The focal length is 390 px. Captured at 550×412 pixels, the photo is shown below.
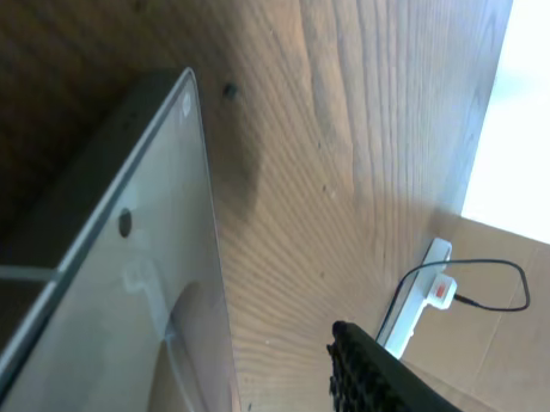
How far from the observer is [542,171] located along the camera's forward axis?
0.742 m

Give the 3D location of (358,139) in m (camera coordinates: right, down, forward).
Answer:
(0.039, -0.032, 0.188)

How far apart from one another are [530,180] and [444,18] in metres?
0.677

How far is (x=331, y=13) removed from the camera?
125 mm

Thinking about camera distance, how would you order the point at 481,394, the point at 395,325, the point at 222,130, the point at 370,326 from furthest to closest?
the point at 481,394 > the point at 395,325 > the point at 370,326 > the point at 222,130

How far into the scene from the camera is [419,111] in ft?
0.897

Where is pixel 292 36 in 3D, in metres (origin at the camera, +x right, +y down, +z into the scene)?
(0.005, -0.048, 0.111)

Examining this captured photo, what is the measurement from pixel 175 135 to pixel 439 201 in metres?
0.549

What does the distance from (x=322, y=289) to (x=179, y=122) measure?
0.567 ft

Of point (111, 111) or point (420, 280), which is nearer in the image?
point (111, 111)

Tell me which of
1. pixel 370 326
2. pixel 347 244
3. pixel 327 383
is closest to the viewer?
pixel 347 244

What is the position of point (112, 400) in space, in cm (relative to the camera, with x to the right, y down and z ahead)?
(-3.0, 3.6, 6.9)

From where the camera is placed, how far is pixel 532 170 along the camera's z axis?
2.478ft

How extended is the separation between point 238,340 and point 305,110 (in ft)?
0.304

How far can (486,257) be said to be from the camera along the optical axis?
1021mm

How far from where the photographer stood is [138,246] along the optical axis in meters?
0.067

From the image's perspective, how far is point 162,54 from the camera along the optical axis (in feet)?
0.244

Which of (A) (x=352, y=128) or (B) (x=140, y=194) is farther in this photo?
(A) (x=352, y=128)

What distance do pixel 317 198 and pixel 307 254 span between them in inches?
1.20

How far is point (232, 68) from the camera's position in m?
0.094

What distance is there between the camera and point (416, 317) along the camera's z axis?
2.101ft

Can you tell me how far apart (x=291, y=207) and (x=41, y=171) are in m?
0.101

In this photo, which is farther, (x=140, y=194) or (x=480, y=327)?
(x=480, y=327)
